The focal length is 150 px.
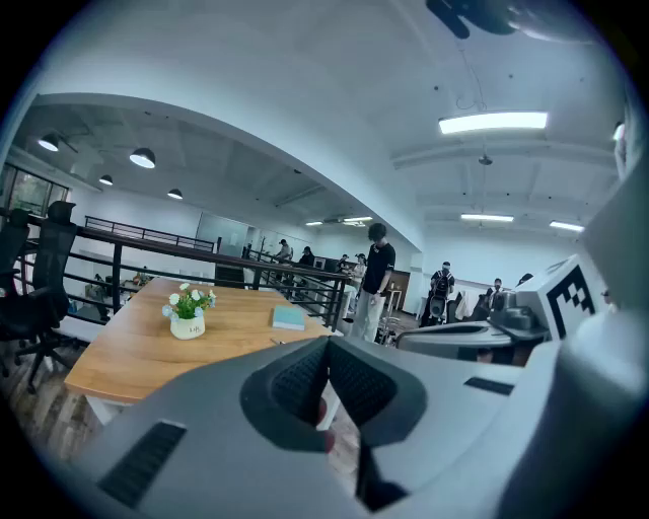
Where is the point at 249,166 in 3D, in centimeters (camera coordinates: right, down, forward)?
(-236.9, -294.3, 407.3)

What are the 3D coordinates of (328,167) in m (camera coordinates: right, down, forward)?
(0.029, -1.122, 1.683)

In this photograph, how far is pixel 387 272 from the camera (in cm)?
192.6

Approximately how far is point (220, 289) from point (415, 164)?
3451 millimetres

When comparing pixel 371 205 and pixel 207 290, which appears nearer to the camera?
pixel 207 290

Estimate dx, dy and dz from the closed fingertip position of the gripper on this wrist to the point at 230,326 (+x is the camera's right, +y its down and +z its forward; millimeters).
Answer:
(-418, 235, 460)

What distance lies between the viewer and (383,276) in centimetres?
194.3

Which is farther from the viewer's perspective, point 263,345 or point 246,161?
point 246,161

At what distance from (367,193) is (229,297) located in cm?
225.0

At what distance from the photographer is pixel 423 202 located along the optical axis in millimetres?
3580

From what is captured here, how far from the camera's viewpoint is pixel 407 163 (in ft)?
8.07

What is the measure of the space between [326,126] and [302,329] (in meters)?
2.26

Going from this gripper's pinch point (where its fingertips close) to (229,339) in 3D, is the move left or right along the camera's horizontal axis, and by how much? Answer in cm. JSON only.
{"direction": "left", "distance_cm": 36.9}

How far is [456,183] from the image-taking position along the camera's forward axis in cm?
256.4

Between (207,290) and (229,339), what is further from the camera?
(207,290)

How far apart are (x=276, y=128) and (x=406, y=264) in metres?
5.00

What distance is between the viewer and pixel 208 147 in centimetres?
310.1

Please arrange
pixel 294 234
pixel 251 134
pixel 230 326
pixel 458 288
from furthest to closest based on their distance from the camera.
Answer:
1. pixel 294 234
2. pixel 458 288
3. pixel 251 134
4. pixel 230 326

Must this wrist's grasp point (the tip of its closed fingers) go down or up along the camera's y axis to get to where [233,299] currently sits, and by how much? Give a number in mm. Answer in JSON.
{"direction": "down", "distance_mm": 197}

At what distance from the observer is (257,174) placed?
4.53m

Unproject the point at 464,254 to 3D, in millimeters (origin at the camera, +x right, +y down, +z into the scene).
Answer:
(4031, -159, 3531)

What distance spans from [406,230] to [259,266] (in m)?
3.25

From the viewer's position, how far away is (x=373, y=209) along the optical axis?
2351 mm

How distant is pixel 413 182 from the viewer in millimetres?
3154

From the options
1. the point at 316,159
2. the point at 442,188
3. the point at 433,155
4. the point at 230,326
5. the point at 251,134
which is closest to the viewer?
the point at 230,326

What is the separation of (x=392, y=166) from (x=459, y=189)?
5.760 ft

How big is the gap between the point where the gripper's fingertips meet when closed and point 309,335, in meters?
0.68
